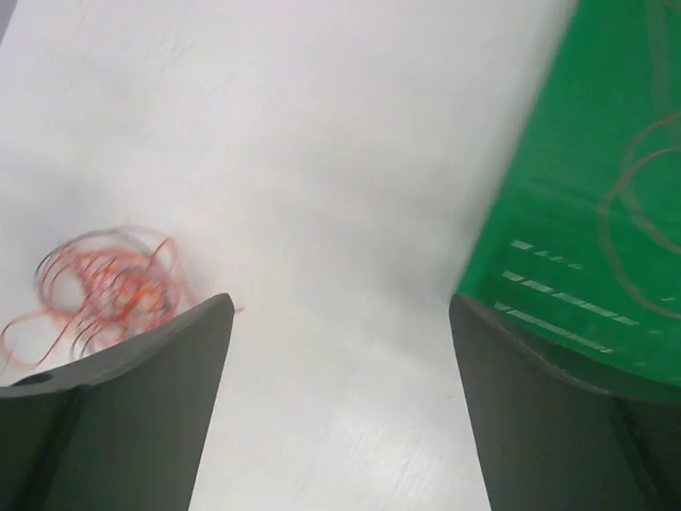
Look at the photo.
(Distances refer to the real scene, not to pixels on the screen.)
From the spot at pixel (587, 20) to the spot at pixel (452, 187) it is 0.18 m.
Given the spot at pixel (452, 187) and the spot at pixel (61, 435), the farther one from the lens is the spot at pixel (452, 187).
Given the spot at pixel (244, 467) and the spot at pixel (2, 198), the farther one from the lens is the spot at pixel (2, 198).
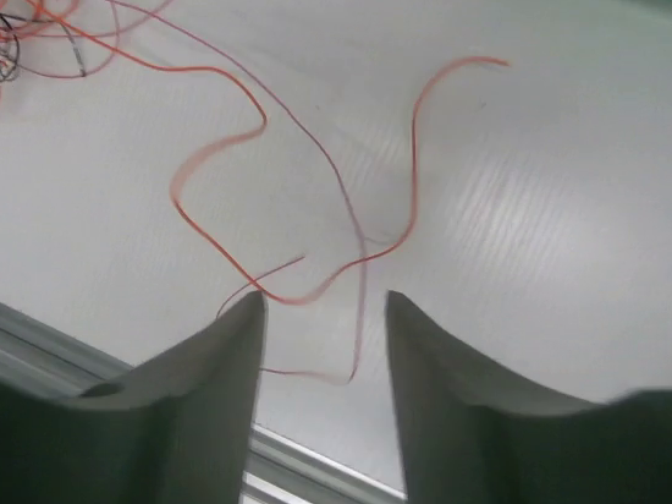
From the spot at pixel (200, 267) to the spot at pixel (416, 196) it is 0.15 m.
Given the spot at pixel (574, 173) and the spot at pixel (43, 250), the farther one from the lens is the spot at pixel (43, 250).
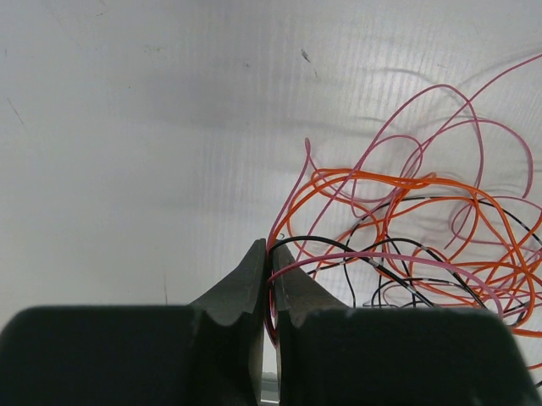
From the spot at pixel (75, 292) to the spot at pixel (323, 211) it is 0.22 m.
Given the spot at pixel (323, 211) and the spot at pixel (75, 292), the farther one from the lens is the spot at pixel (75, 292).
